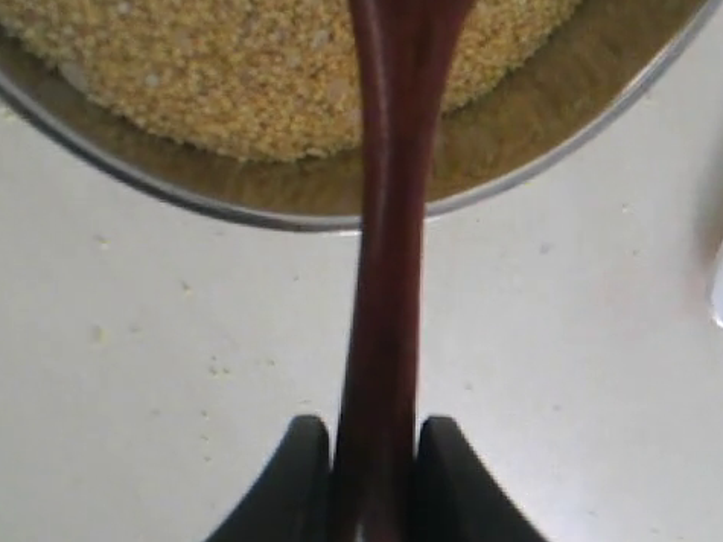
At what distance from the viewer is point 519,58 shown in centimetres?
15.1

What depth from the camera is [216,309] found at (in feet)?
0.71

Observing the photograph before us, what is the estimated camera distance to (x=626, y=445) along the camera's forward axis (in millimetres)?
318

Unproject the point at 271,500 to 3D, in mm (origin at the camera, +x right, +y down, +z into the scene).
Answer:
(-11, 27, 89)

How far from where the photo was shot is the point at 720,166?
0.24m

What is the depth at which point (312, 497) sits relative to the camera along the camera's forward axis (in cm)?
9.1

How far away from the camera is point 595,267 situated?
0.25 meters

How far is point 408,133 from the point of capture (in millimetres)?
96

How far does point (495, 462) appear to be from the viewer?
297mm

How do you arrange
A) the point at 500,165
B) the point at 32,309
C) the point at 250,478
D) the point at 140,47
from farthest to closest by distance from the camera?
the point at 250,478 > the point at 32,309 > the point at 500,165 > the point at 140,47

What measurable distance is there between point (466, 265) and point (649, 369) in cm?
10.7

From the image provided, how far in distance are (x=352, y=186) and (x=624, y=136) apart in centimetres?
11.9

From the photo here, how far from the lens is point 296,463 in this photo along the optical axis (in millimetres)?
98

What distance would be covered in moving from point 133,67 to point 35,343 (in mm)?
110

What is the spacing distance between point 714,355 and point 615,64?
0.20 m

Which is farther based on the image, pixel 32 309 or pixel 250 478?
pixel 250 478

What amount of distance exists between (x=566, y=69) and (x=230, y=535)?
113 mm

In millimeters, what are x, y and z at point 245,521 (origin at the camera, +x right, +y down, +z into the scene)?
(-13, 28, 85)

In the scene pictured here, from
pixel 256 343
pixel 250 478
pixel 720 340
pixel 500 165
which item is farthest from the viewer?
pixel 720 340

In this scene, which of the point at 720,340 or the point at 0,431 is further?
the point at 720,340

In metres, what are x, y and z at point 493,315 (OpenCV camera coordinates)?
(0.045, 0.015, 0.251)

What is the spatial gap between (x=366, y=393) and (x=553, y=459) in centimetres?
22.8

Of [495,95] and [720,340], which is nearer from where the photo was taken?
[495,95]
